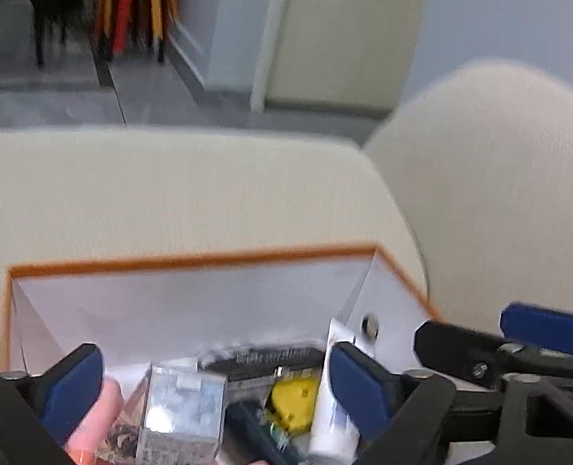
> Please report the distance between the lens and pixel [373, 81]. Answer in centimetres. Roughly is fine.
215
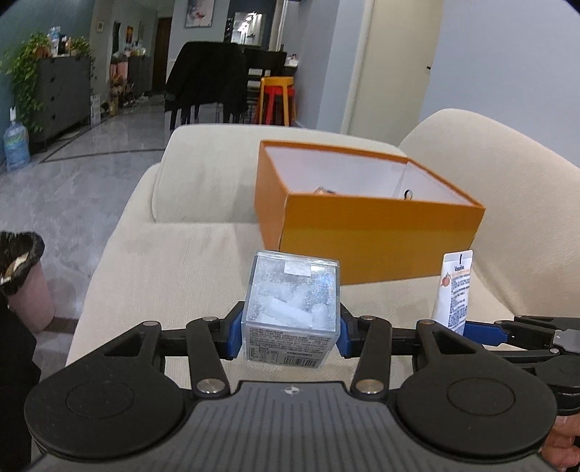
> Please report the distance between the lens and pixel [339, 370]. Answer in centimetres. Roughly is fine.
26
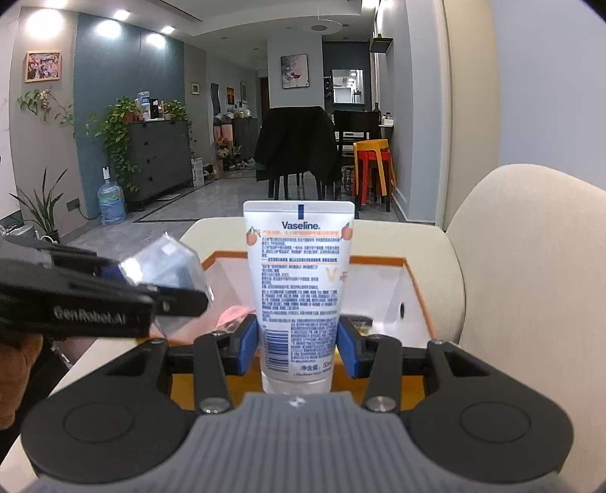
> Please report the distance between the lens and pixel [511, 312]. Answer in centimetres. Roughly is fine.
30
